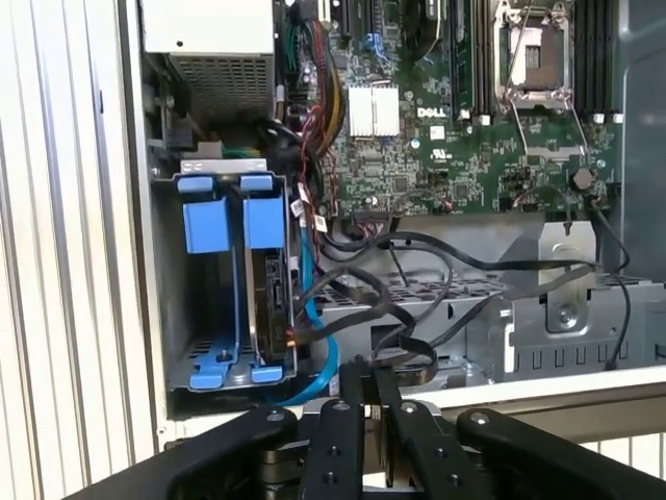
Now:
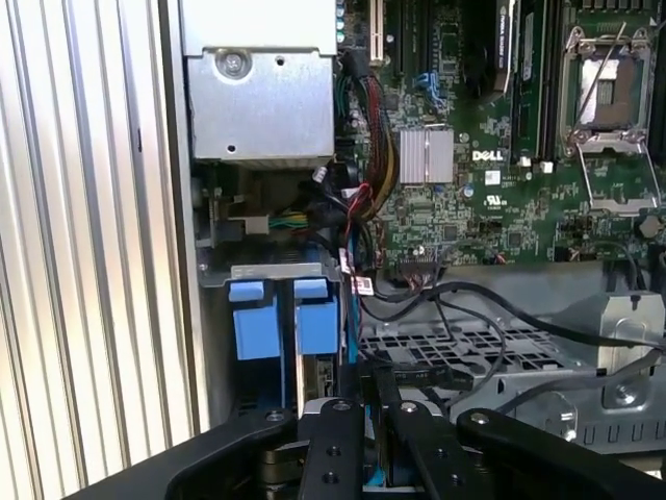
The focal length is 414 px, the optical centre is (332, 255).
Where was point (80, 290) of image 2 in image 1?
[39, 244]
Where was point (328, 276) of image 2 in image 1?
[273, 172]
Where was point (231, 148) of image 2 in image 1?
[179, 43]
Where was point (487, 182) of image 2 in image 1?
[432, 137]
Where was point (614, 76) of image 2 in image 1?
[539, 43]
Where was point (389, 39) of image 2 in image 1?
[335, 3]
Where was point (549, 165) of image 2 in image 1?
[487, 117]
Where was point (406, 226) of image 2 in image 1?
[359, 178]
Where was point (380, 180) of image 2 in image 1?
[328, 113]
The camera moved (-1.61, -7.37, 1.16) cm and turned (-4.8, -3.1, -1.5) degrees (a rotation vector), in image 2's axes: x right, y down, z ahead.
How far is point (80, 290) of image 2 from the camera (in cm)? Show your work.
Same point in image 1: (39, 244)
Lens distortion: small
Corrected for the turn = (39, 244) rotated by (4.8, 3.1, 1.5) degrees = (71, 203)
Disparity in y = 203 - 290 = -87 px
Pixels from centre = 203 - 255 = -52 px
Depth = (focal length · move down - pixels from centre · move ahead) / disparity = (414 · (-7.37) - (-52) · 1.16) / (-87) = (-3051.18 - (-60.32)) / (-87) = -2990.86 / (-87) = 34.4 cm
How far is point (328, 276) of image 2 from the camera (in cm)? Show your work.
Same point in image 1: (273, 172)
Lens distortion: small
Corrected for the turn = (273, 172) rotated by (4.8, 3.1, 1.5) degrees = (297, 135)
Disparity in y = 135 - 276 = -141 px
Pixels from centre = 135 - 255 = -120 px
Depth = (focal length · move down - pixels from centre · move ahead) / disparity = (414 · (-7.37) - (-120) · 1.16) / (-141) = (-3051.18 - (-139.2)) / (-141) = -2911.98 / (-141) = 20.7 cm
